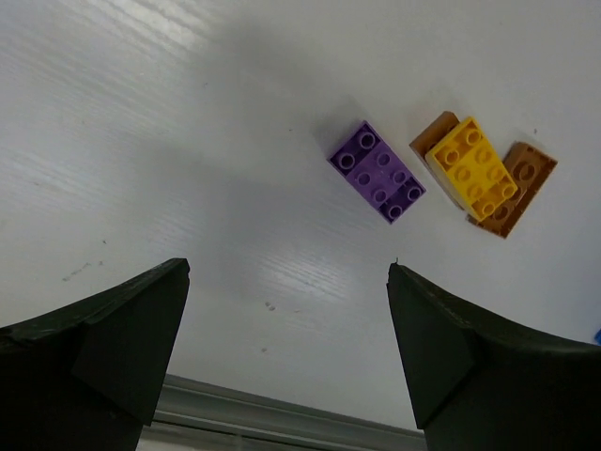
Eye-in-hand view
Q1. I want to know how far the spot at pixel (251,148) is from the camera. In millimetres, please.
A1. about 219 mm

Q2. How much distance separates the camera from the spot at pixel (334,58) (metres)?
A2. about 0.207 m

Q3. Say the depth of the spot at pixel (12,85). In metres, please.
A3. about 0.183 m

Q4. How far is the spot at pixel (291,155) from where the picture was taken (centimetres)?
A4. about 22.5 cm

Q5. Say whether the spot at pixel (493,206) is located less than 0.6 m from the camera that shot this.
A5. yes

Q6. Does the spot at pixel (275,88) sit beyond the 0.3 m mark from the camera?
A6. no

